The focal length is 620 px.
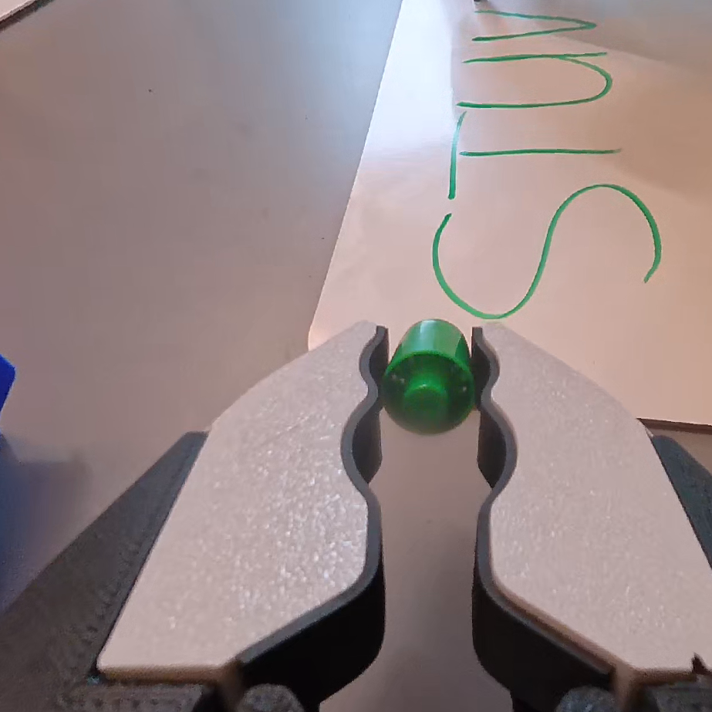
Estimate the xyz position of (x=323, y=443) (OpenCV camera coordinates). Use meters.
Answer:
(-0.004, 0.013, 0.094)

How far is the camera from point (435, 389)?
0.376 ft

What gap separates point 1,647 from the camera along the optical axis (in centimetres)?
6.9

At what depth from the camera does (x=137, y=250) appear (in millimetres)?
255

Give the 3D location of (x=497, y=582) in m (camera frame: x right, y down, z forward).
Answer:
(0.017, 0.026, 0.070)

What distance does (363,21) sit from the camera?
0.314m

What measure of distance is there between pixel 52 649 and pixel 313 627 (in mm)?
27

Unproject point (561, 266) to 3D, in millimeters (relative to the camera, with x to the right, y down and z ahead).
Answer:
(77, -32, 219)

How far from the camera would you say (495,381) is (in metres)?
0.104

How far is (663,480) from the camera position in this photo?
0.268ft

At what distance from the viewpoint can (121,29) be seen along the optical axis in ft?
1.103

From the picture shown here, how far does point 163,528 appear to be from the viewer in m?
0.082

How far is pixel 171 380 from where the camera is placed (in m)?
0.221
